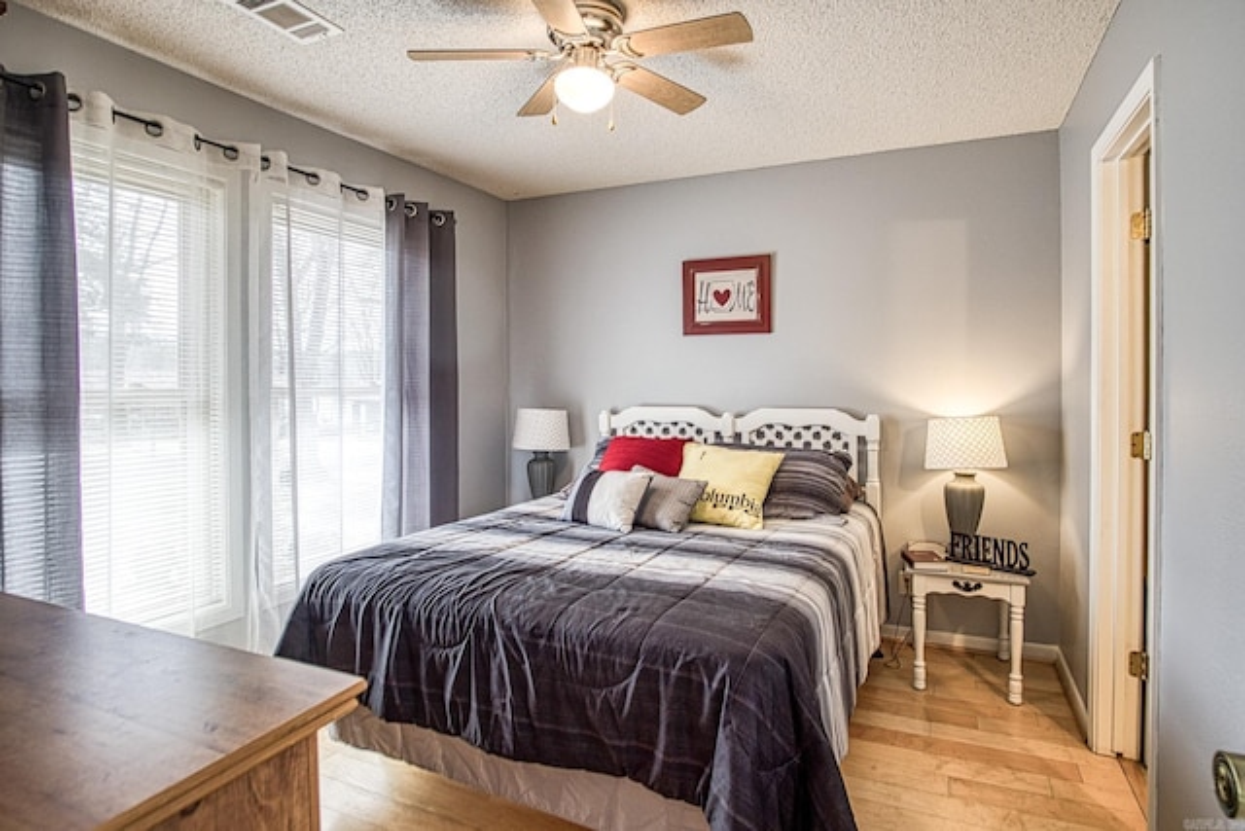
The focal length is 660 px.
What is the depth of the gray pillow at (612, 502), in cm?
287.3
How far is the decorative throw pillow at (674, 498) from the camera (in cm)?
282.6
